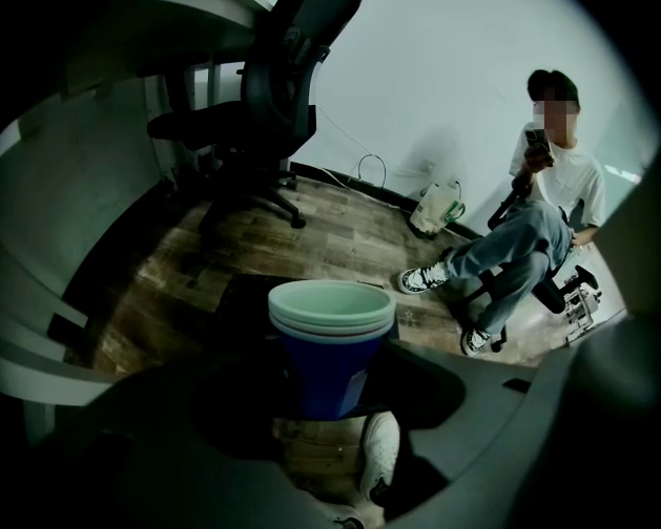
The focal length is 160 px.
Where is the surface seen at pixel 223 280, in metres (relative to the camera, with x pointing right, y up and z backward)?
(-0.375, -0.058, -0.496)

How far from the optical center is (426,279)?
1.921 feet

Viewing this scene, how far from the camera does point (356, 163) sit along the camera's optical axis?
0.929 meters

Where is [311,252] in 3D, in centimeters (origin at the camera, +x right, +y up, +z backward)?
(-8.0, 5.1, -66.5)

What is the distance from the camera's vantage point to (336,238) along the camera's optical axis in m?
0.753

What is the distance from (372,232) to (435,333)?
591mm

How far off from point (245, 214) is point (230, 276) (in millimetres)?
348

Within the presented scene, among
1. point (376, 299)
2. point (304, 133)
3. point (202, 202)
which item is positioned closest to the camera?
point (376, 299)

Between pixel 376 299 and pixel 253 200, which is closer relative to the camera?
pixel 376 299

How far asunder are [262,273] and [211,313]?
0.714 feet

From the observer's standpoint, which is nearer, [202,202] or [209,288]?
[209,288]

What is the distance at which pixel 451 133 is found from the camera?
2.139 ft

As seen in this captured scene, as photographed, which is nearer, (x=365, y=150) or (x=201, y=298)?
(x=201, y=298)

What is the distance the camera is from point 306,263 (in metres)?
0.625

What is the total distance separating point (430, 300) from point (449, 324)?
0.150 metres

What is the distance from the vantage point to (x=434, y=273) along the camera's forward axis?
1.861ft

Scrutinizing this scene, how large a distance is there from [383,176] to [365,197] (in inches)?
7.57

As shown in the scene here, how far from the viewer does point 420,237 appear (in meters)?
0.953

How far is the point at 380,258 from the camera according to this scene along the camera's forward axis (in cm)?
74.9

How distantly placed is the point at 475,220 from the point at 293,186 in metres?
1.526

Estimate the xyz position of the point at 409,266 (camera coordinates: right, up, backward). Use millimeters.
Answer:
(407, -9, -772)

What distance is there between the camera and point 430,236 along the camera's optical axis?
94.7 centimetres

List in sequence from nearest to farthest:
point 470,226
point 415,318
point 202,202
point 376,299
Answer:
point 376,299 → point 415,318 → point 202,202 → point 470,226
